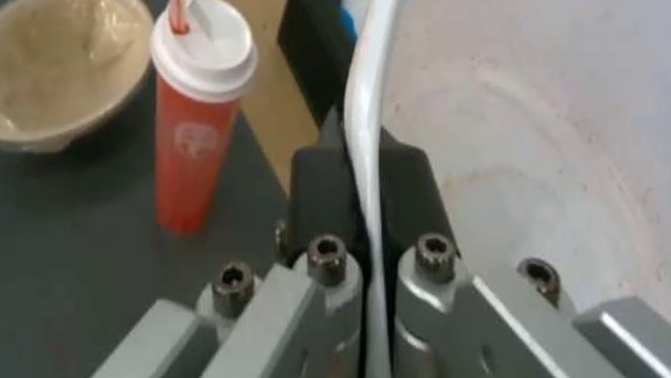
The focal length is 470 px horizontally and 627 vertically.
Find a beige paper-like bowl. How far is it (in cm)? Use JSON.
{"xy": [56, 61], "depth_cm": 53.5}
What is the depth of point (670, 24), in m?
0.183
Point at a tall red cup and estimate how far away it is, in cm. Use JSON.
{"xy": [207, 66], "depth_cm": 36.8}
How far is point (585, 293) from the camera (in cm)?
19.2
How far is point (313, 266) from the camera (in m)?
0.092
